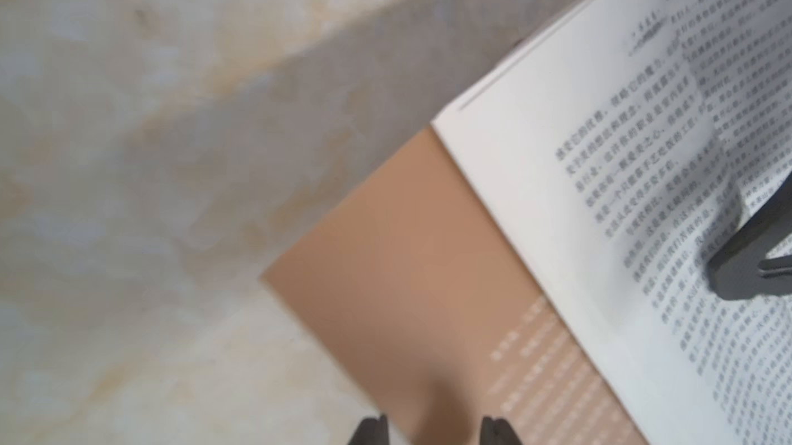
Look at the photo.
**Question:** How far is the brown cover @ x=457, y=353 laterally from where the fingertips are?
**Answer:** 1 centimetre to the right.

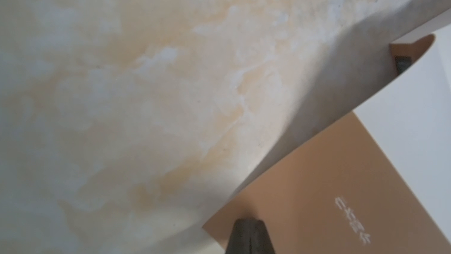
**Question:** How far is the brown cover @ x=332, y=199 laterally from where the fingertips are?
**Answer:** 4 centimetres to the right.

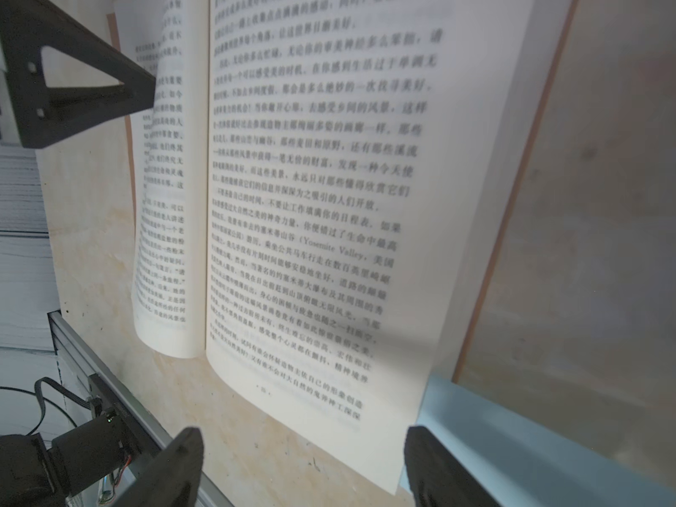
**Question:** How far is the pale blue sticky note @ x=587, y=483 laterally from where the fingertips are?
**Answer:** 8 centimetres to the right.

